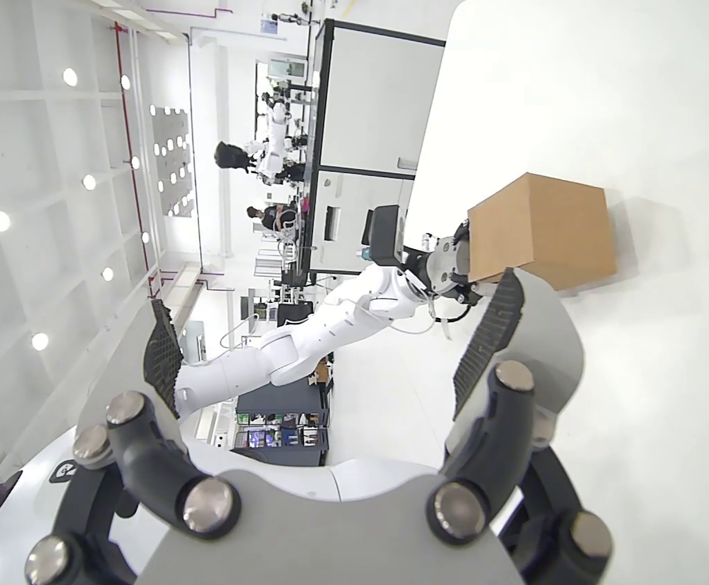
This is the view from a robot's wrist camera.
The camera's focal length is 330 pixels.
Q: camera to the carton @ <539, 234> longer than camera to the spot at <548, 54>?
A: No.
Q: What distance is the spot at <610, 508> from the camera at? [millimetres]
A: Relative to the camera, the spot at <610, 508> sits at a depth of 293 millimetres.
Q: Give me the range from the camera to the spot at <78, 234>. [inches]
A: The camera sees the spot at <78, 234> at a depth of 204.6 inches.
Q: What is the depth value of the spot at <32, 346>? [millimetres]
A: Along the camera's viewing axis, the spot at <32, 346> is 4694 millimetres out.
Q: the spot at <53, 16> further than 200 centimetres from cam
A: Yes.
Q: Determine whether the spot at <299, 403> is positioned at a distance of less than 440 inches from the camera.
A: Yes.
